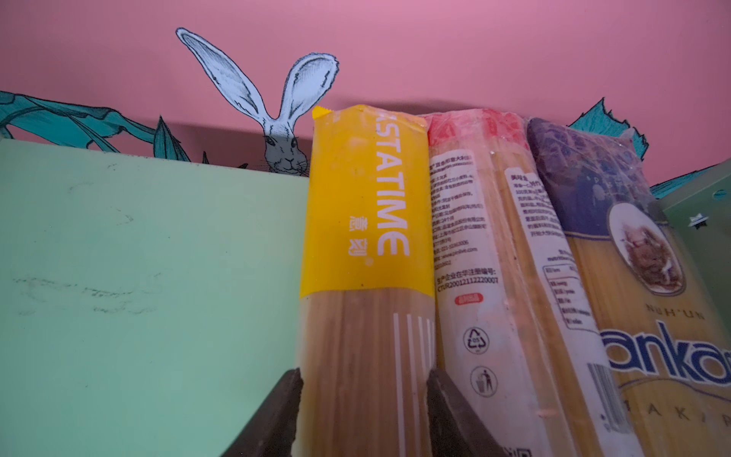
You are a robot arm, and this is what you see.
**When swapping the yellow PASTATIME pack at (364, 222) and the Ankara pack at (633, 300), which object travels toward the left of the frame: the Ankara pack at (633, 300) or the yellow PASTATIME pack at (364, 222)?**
The Ankara pack.

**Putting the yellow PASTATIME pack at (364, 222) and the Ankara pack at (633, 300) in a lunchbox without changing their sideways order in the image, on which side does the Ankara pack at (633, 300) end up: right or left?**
Right.

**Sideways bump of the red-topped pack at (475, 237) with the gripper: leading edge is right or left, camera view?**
Right.

